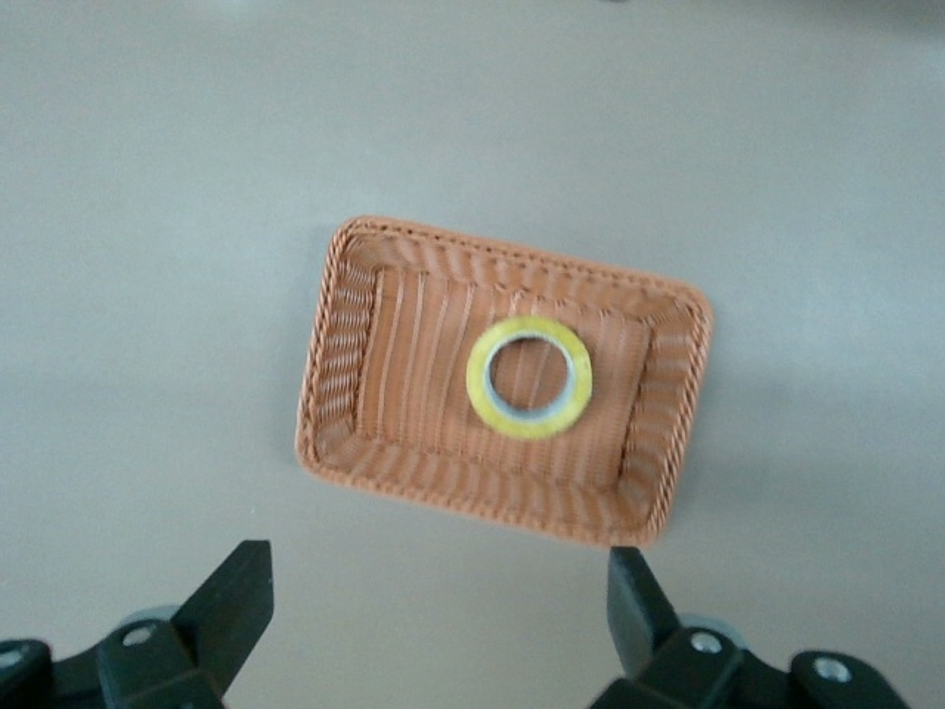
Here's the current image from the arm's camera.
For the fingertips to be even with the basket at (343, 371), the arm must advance 0.389 metres.
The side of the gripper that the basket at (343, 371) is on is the left.
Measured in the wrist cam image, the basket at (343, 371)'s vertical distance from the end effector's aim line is 0.018 metres up.
